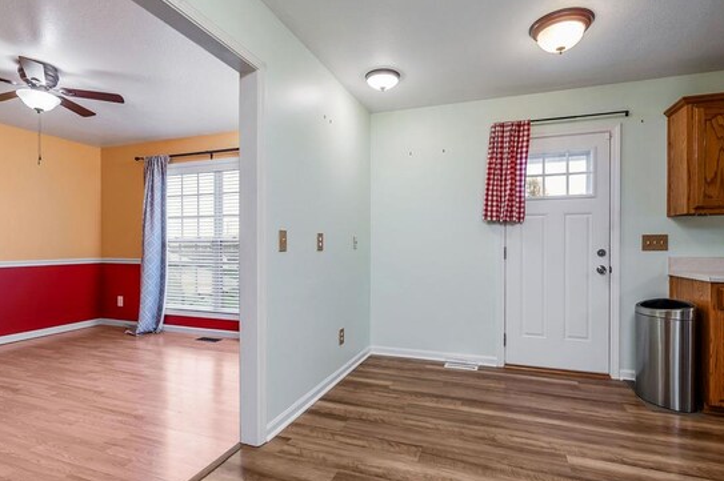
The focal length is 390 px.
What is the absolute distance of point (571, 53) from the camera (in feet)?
9.18

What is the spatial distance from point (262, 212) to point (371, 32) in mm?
1394

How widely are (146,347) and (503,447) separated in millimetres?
3840

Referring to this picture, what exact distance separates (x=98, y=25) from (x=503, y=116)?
10.5ft

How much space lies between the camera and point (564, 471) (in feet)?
6.34

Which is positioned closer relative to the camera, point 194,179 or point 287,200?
point 287,200

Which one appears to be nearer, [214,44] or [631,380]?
[214,44]

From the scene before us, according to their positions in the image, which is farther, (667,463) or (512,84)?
(512,84)

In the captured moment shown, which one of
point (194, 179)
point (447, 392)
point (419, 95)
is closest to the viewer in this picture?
point (447, 392)

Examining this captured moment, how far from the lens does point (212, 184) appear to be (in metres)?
4.83

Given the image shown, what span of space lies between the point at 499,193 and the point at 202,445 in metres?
3.01

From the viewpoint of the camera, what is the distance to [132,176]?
5280 mm

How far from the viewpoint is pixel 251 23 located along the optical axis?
2.12 metres

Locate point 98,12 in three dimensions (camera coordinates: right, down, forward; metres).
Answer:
(-1.59, -1.37, 2.34)

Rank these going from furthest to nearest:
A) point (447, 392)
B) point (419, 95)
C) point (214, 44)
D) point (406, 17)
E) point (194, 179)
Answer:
point (194, 179), point (419, 95), point (447, 392), point (406, 17), point (214, 44)

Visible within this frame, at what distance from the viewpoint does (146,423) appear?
244cm

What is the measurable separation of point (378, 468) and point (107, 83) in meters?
3.68

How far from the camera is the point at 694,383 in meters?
2.64

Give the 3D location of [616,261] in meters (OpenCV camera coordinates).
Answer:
(2.13, 0.18, 3.27)

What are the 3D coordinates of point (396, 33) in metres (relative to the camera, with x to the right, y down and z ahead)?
(0.22, -1.34, 2.56)

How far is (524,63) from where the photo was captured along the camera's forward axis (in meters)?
2.93

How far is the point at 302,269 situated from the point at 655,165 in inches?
118

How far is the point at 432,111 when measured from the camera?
12.5 ft
